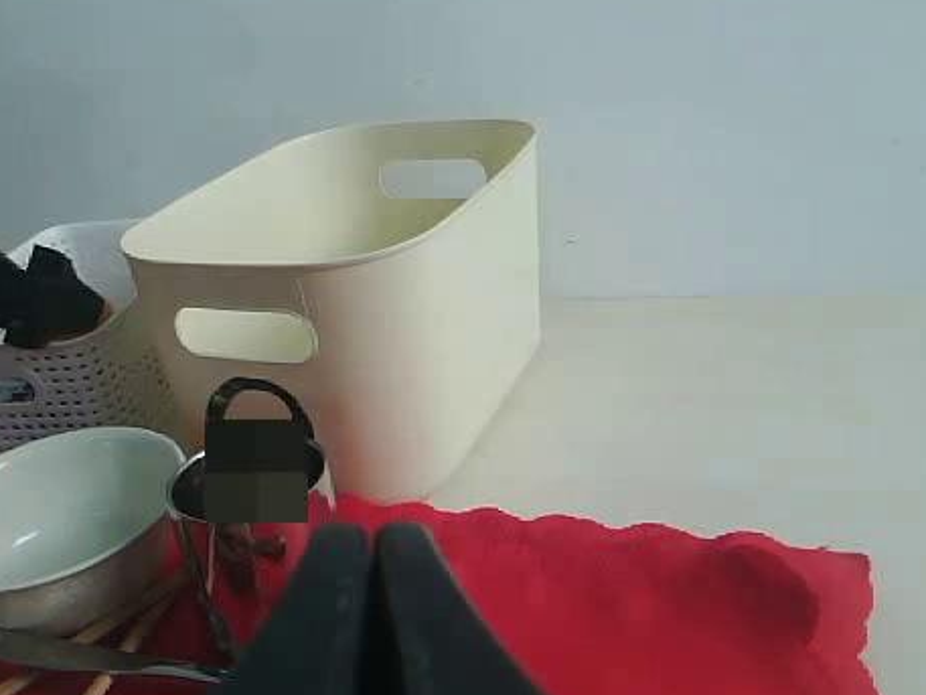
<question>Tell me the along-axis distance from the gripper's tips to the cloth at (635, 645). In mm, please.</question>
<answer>195 millimeters</answer>
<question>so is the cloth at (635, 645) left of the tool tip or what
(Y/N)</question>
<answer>N</answer>
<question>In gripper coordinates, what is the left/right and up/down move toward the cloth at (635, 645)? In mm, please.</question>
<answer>99 millimeters right, 162 millimeters down</answer>
